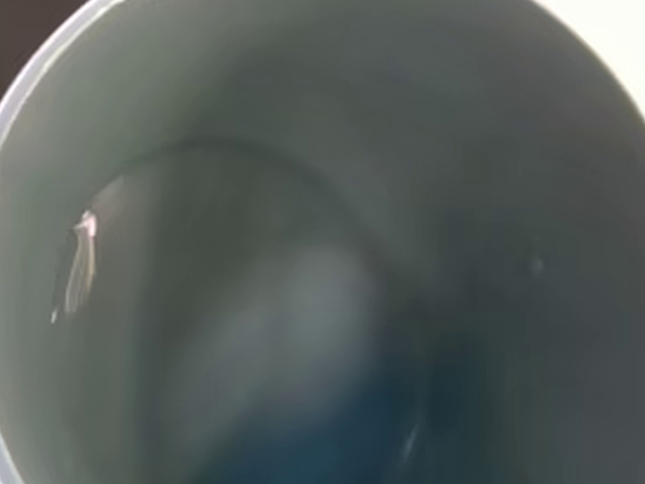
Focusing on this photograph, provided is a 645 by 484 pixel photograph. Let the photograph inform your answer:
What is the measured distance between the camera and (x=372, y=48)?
9.4 cm

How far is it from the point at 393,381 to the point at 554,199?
4.5 centimetres

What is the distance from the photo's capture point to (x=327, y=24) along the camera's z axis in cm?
9.1

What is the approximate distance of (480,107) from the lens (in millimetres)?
94

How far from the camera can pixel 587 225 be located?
8.9 cm

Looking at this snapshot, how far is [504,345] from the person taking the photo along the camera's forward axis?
10.7cm

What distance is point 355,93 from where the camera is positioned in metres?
0.102

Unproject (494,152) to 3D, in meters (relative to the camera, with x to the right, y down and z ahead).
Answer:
(0.021, -0.011, 0.098)

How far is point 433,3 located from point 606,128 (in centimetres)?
2.2

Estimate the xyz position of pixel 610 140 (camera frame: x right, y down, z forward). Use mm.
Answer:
(29, -10, 82)

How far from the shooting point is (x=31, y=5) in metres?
0.271

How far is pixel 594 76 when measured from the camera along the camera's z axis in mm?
80

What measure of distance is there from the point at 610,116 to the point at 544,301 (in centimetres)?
2.6

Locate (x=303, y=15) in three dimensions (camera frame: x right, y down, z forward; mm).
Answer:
(-3, -26, 90)

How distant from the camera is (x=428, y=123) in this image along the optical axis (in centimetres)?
10.2

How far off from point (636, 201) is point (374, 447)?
0.201ft
